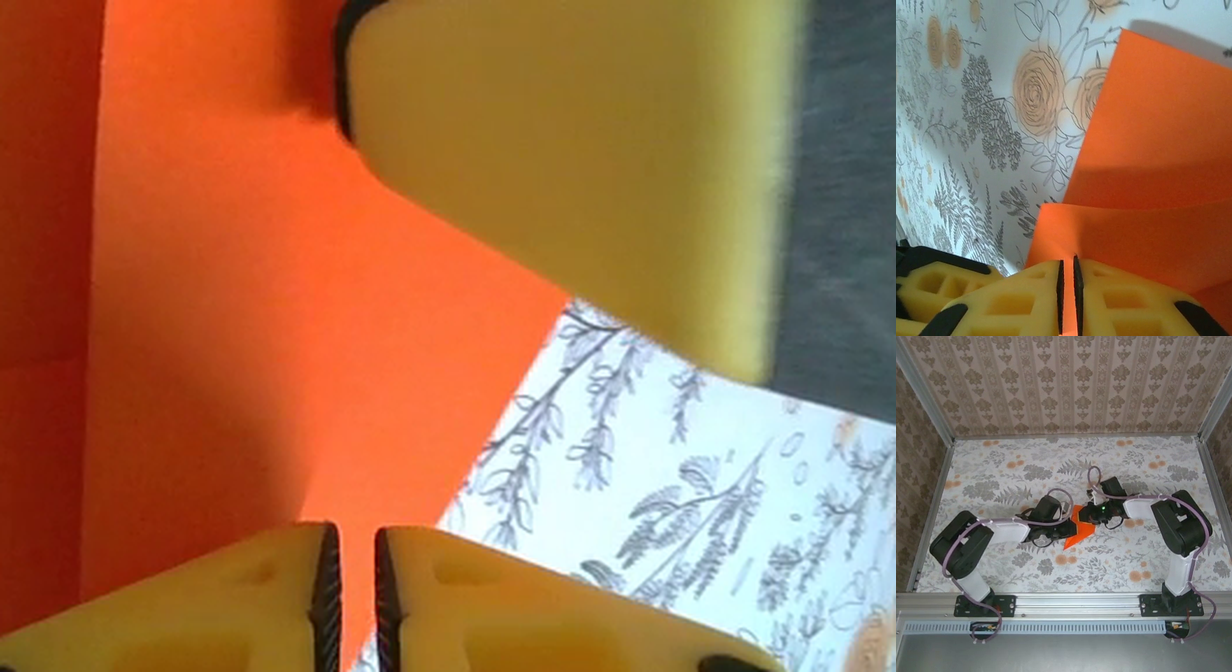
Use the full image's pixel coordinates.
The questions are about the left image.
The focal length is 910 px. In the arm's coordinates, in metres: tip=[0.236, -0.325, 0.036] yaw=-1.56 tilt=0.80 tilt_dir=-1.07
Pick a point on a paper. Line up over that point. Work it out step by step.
Paper: pixel (217, 256)
Going straight down, the gripper lands at: (247, 510)
Offset right in the picture ≈ -0.005 m
Offset up in the picture ≈ 0.032 m
Picture right, in the arm's axes = (cos(yaw), sin(yaw)) = (cos(-1.56), sin(-1.56)) = (0.011, -1.000)
Picture up, in the arm's axes = (-sin(yaw), cos(yaw)) = (1.000, 0.011)
Move = offset right × picture right + offset up × picture up = -0.005 × (0.011, -1.000) + 0.032 × (1.000, 0.011) = (0.032, 0.005) m
Target = tip + move = (0.236, -0.325) + (0.032, 0.005) = (0.268, -0.320) m
Distance to move = √(0.032² + 0.005²) = 0.032 m
Already lined up (within 0.02 m)? 0.032 ≥ 0.02, so no
